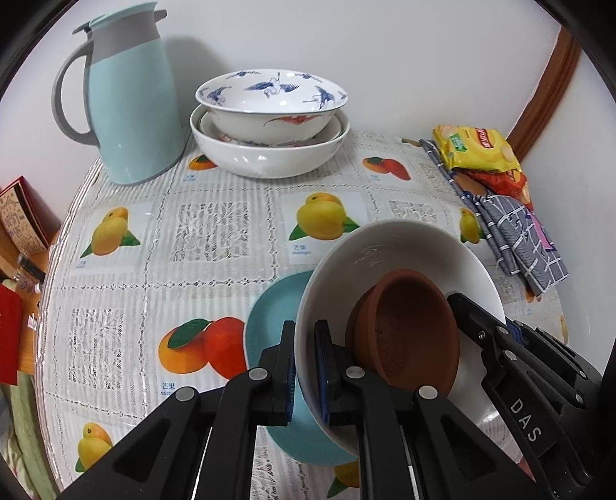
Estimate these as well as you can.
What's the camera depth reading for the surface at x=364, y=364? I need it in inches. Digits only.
3.5
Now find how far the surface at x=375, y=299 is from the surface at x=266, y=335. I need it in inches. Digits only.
3.9
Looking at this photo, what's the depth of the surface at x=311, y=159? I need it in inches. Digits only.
9.0
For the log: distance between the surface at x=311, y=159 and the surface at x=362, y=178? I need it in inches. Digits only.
4.0
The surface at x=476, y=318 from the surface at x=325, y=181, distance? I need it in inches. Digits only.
9.3
